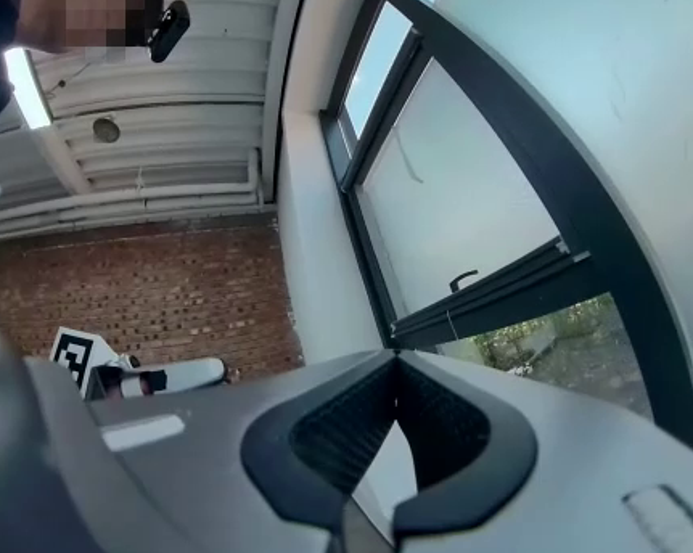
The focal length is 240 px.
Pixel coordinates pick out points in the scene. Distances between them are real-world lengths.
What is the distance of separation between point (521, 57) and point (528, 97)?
0.184 m

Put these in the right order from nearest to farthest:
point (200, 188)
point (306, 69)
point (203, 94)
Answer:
point (306, 69)
point (203, 94)
point (200, 188)

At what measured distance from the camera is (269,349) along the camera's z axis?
6.116 ft

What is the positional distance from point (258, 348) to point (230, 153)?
5.246 feet

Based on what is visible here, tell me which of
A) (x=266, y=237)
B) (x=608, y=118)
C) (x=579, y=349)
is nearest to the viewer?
(x=608, y=118)

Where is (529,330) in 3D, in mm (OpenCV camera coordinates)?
(427, 148, 480)

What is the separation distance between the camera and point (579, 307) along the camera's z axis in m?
0.352

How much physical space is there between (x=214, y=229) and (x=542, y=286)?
231.9 cm

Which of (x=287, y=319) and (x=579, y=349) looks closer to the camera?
(x=579, y=349)

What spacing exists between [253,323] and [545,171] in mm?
1994

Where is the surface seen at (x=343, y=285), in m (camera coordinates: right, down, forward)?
(-0.015, 0.039, 1.071)

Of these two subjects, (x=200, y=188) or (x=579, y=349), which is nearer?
(x=579, y=349)

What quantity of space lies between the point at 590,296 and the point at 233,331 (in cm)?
203.3

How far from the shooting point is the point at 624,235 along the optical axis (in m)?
0.196

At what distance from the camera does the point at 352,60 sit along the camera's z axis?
1.042 metres

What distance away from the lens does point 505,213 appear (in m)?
0.473

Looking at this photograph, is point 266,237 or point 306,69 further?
point 266,237

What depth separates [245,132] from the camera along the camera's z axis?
172.9 centimetres

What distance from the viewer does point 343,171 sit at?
4.069 feet

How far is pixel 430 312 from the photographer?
733 millimetres

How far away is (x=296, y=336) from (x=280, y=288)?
1.346ft

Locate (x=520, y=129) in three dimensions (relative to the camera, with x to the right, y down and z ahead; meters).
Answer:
(0.293, -0.248, 0.296)

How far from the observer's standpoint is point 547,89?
10.98 inches
